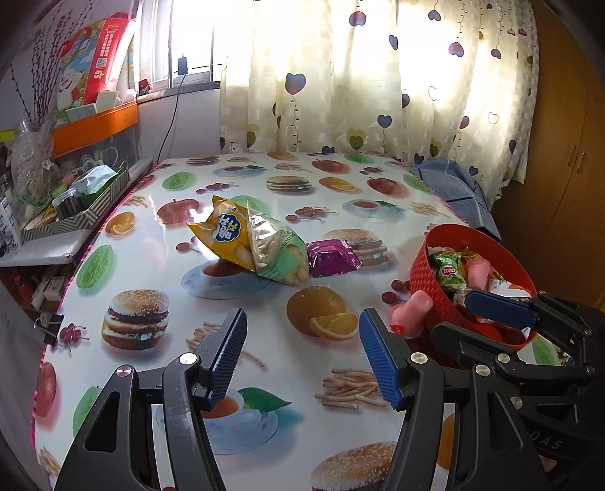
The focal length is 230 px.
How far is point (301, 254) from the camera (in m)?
0.244
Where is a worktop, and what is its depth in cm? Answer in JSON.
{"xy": [159, 264], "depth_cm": 27.0}
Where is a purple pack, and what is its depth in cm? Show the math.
Pixel: (333, 259)
Edge pixels: (331, 239), (336, 274)
Span in pixels = √((336 − 331)² + (274 − 239)²) = 35 px
Actual span ≈ 4.3 cm
Distance = focal length × actual span / span in pixels = 230 × 4.3 / 35 = 28.3 cm
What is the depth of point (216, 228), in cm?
26.5
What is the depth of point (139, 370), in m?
0.166
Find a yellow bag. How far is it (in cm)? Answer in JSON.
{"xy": [223, 230], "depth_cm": 25.8}
